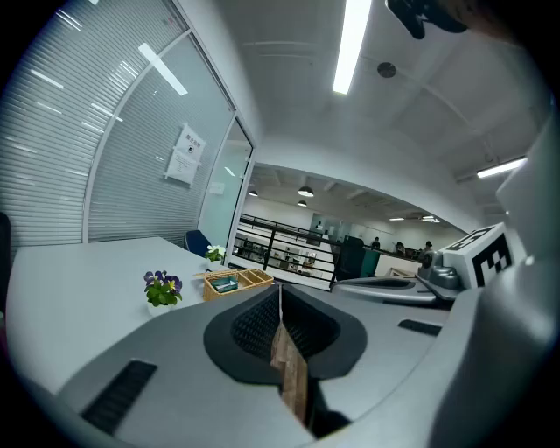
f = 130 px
Operator: Measure how far point <304, 182> and point <317, 102> are from each other.
A) 8.4 ft
B) 13.1 ft
Robot: A
Operator: What's the range from the camera to point <304, 182>?
A) 29.0 ft
B) 14.9 ft
Robot: B
Operator: Determine whether point <319, 117> is positioned at a distance of less than 14 ft from the camera.
A) Yes
B) No
Robot: A
Operator: Give the depth of point <358, 157> relative to the camera.
A) 7.5 ft
B) 15.3 ft
Robot: A
Operator: Given point <360, 227> and point <317, 102>, return the one farther from the camera.
A) point <317, 102>
B) point <360, 227>
Robot: B
